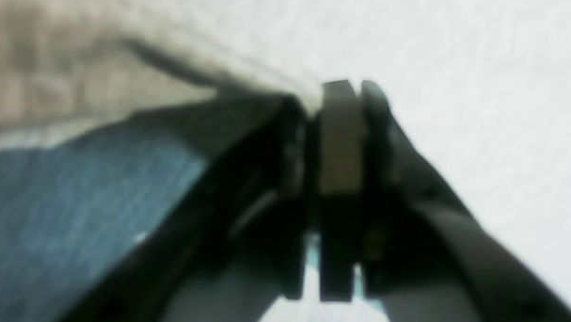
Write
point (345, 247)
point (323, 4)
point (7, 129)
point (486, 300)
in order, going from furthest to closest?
point (323, 4), point (7, 129), point (345, 247), point (486, 300)

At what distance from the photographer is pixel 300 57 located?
0.584 feet

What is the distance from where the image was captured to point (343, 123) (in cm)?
9.8

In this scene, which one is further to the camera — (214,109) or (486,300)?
(214,109)

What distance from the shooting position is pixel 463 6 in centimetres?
22.0

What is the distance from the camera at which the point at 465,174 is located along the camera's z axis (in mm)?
236

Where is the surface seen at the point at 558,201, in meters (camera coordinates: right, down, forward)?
(0.160, 0.024, 0.286)

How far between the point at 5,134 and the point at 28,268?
0.035m

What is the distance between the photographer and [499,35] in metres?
0.235

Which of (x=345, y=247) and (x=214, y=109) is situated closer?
(x=345, y=247)

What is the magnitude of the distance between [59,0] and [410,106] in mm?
135

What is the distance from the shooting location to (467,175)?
237mm

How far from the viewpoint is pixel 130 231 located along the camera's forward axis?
149 mm

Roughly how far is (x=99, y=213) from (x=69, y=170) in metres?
0.014

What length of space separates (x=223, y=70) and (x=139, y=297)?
10.5cm

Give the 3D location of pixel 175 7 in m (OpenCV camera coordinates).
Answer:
(-0.032, -0.045, 0.153)

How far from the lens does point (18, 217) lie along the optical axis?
0.134m

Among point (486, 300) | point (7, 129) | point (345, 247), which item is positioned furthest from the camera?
point (7, 129)

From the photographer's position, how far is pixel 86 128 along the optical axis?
0.139 metres

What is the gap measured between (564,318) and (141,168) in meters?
0.117

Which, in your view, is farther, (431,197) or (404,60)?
(404,60)

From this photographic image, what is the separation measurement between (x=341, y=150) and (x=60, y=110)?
3.13 inches

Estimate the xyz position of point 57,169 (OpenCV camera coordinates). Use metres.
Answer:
(-0.057, 0.002, 0.137)
